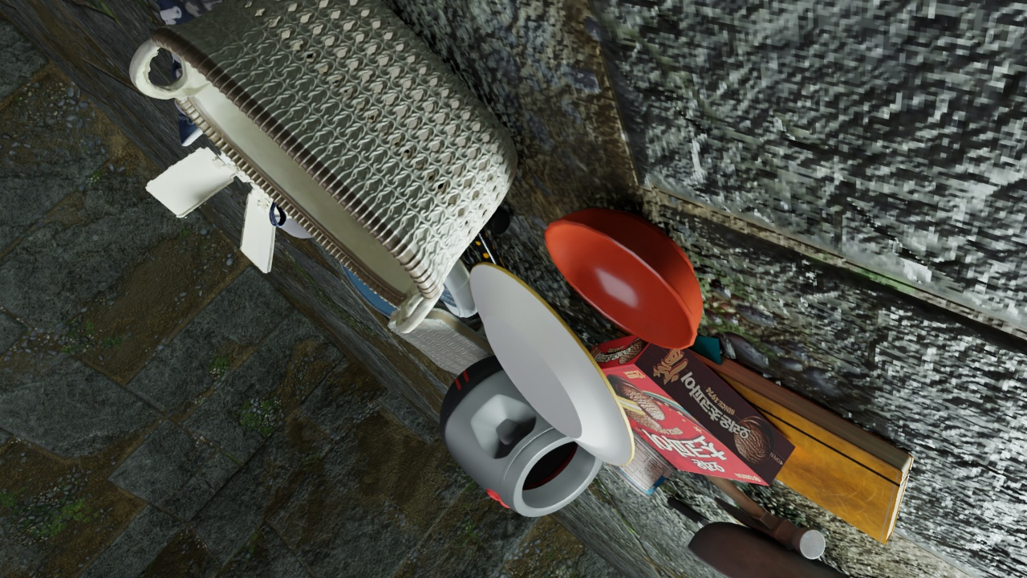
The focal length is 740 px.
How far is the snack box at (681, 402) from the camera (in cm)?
60.2
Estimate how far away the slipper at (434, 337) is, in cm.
98.0
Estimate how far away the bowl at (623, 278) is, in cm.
49.1
